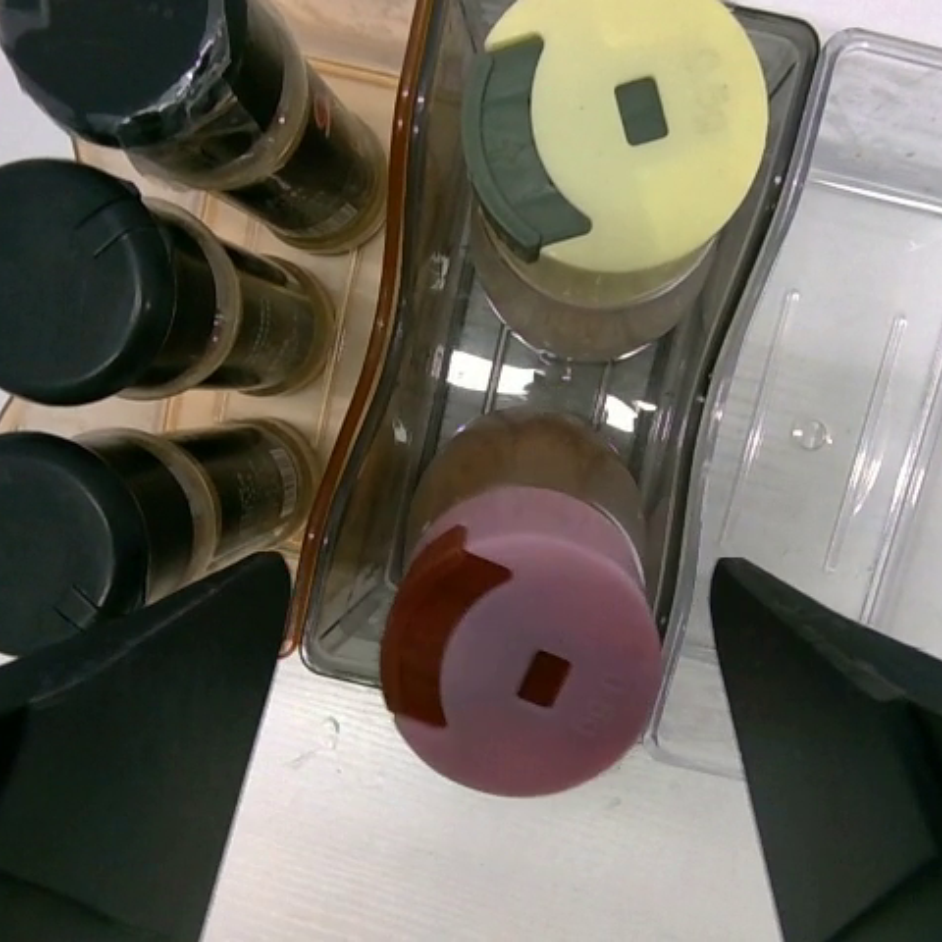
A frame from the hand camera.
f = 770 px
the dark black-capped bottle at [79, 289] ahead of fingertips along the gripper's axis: 0.9 inches
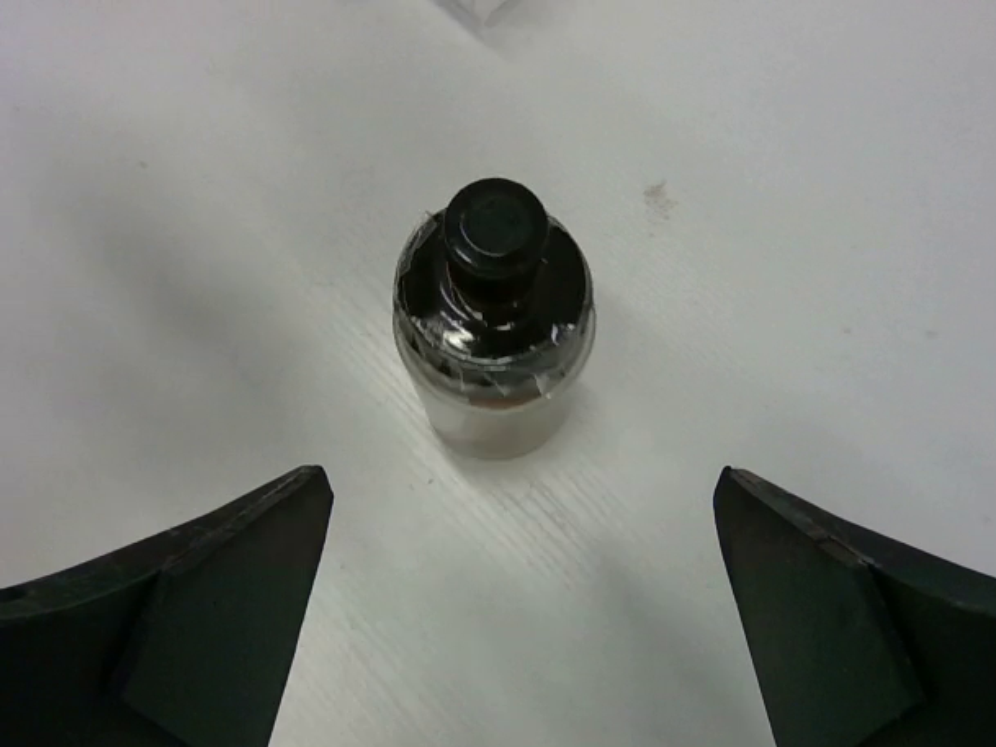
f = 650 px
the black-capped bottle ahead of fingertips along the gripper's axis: 1.7 inches
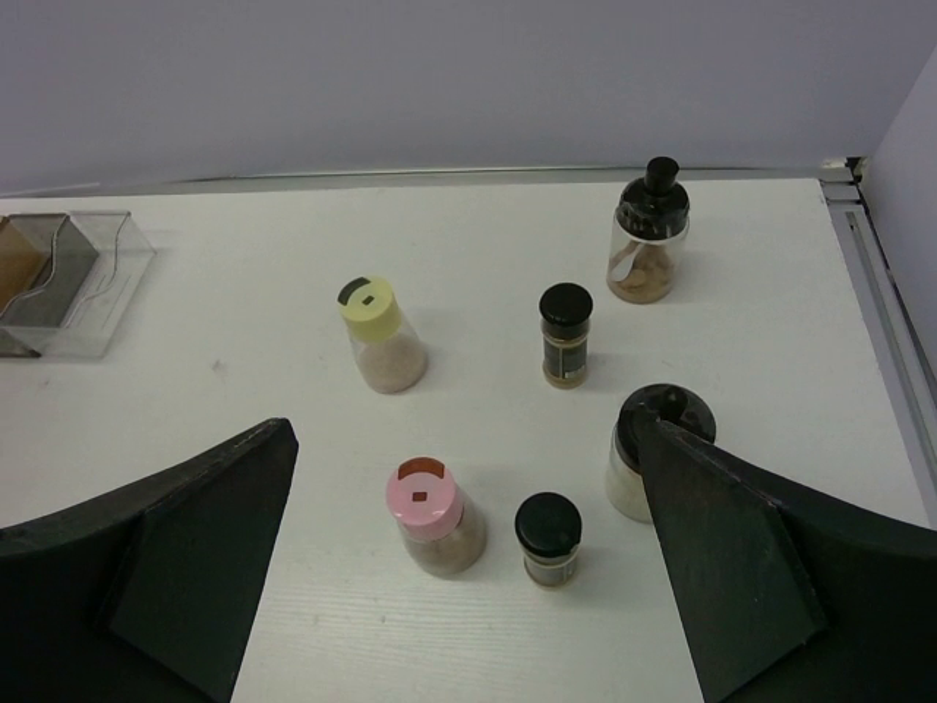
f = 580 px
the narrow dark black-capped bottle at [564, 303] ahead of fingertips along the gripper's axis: 9.2 inches
